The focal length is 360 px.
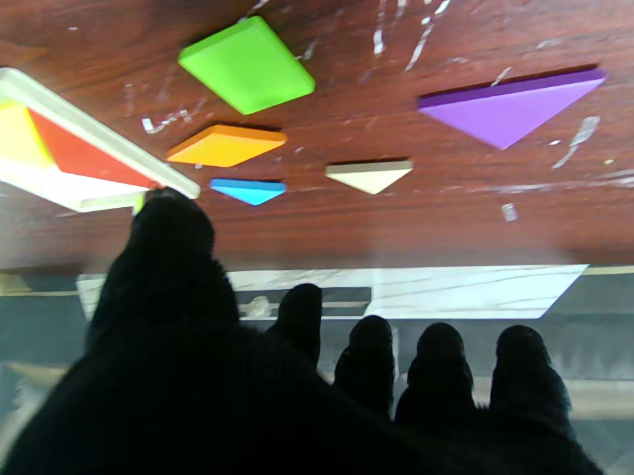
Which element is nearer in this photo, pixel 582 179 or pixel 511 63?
pixel 511 63

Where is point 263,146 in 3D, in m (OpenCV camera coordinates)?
(-0.037, -0.064, 0.254)

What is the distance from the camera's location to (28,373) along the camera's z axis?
78.5 centimetres

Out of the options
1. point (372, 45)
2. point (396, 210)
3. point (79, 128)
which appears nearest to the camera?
point (372, 45)

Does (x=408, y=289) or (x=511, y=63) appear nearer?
(x=511, y=63)

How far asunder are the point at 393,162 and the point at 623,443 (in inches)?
18.78

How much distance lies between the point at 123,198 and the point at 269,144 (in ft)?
0.606

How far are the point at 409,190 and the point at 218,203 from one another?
7.55 inches

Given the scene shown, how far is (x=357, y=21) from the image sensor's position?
16.6 centimetres

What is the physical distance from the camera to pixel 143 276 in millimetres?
79

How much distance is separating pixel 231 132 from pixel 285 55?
78mm

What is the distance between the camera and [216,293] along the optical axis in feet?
0.257

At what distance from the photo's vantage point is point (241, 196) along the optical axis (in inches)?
13.09

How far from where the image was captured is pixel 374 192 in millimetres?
311

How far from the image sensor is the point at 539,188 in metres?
0.297

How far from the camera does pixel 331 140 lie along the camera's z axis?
0.256 meters

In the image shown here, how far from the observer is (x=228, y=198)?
1.192ft

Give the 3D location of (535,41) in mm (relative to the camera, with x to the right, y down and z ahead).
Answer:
(106, -95, 166)

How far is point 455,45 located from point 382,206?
19.2 cm

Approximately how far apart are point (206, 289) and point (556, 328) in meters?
0.566

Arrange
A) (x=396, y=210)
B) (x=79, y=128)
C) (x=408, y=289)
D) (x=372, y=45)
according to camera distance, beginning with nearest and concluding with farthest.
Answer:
(x=372, y=45) → (x=79, y=128) → (x=396, y=210) → (x=408, y=289)

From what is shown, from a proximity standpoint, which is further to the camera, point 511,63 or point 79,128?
point 79,128

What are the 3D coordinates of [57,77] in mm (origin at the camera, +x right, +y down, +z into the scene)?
(-152, -94, 219)
